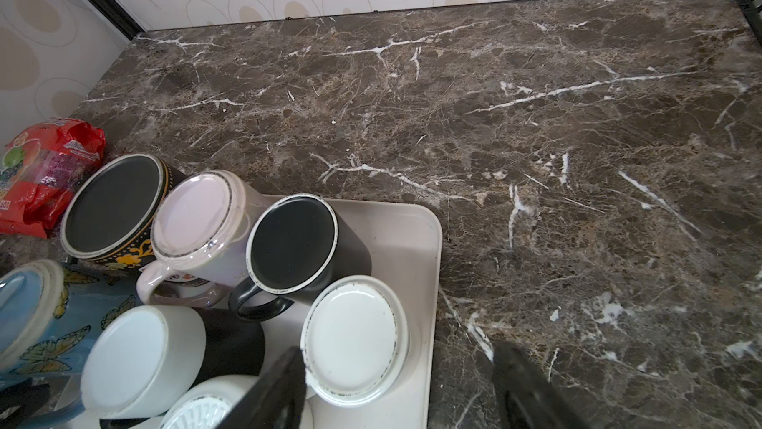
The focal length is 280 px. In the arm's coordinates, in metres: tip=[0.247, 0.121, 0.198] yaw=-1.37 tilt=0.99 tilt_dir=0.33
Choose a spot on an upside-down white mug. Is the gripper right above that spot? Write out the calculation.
Upside-down white mug: at (353, 336)
Spot straight below the gripper: (438, 362)
Offset right in the image ≈ -0.053 m
Offset up in the image ≈ 0.015 m
Image right, in the arm's axes = (cos(yaw), sin(yaw)) = (cos(-1.37), sin(-1.37)) = (0.199, -0.980)
Image up, in the arm's axes = (-sin(yaw), cos(yaw)) = (0.980, 0.199)
Move = offset right × image right + offset up × image up = -0.053 × (0.199, -0.980) + 0.015 × (0.980, 0.199) = (0.004, 0.055) m
Goal = tip + move = (0.247, 0.121) + (0.004, 0.055) = (0.251, 0.176) m
Distance to move = √(0.004² + 0.055²) = 0.055 m
Lined up (within 0.02 m)? 0.055 ≥ 0.02, so no
